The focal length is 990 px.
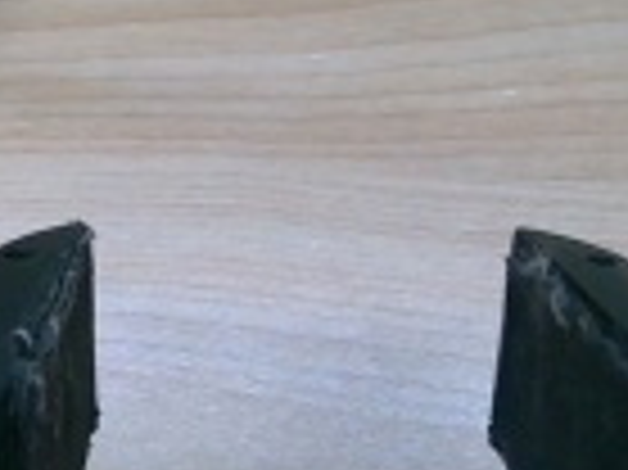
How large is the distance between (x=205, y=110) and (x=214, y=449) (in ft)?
0.202

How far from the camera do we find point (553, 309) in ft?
0.302

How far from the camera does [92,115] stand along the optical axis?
0.554 ft

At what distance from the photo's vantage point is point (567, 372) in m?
0.089

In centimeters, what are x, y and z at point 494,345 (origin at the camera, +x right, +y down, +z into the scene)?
(2.5, 1.6, 14.2)

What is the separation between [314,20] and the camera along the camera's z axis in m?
0.179

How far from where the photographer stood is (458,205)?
155mm

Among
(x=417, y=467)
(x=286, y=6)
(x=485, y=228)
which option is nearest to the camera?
(x=417, y=467)

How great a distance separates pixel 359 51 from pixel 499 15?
2.6cm

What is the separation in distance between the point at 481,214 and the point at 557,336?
0.210 feet

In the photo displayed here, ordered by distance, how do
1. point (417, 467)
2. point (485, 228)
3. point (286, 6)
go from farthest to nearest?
point (286, 6)
point (485, 228)
point (417, 467)

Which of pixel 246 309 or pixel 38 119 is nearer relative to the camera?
pixel 246 309

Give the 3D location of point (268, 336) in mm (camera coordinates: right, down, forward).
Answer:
(-7, 15, 143)

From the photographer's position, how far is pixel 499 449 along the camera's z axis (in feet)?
0.419

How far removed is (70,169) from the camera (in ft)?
0.533

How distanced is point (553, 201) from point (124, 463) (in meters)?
0.076

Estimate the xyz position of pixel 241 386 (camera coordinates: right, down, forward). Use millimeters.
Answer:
(-11, 22, 139)

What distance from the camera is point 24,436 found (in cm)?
7.1

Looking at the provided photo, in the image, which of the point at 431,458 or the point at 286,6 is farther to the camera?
the point at 286,6

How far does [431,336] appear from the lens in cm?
14.3

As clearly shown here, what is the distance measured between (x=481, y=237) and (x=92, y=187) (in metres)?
0.063

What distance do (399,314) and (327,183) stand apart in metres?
0.026

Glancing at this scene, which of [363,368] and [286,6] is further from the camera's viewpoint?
[286,6]
